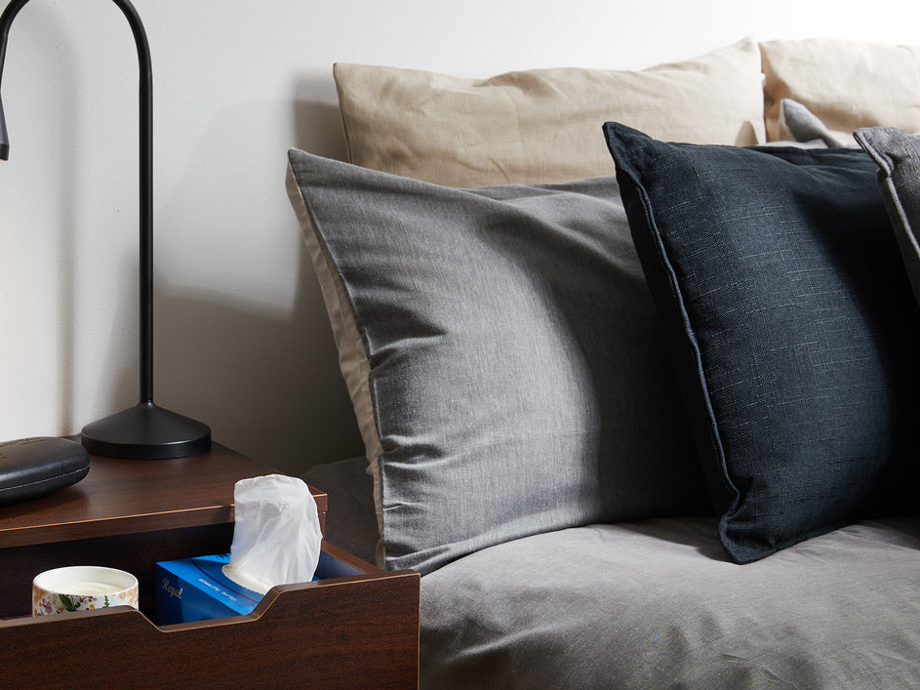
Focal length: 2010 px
Question: how wide the white tissue at (273,533) is?
Answer: 0.08 metres

Question: Estimate the actual length of the floral ceramic cup at (81,589).
Answer: 0.09 metres

Question: How far is the beige pillow at (540,115) to the black eyeglass case at (11,471)?
Answer: 0.82 metres

